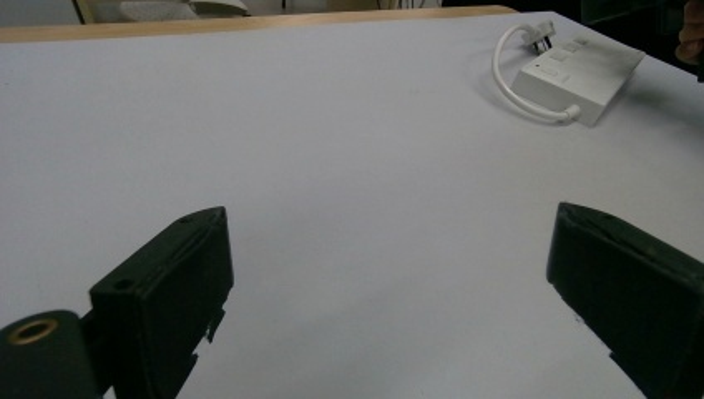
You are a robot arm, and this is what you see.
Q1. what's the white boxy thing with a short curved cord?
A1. looks like a power strip

Q2. Please report the distance between the lens and the power strip near (581, 73). Report lengths in centimetres. Leave out the unit.
A2. 37.6

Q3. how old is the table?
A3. can't tell from the photo

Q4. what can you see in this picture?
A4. a white-topped table with a white power strip and its cord on it, plus two dark gripper fingers at the front.

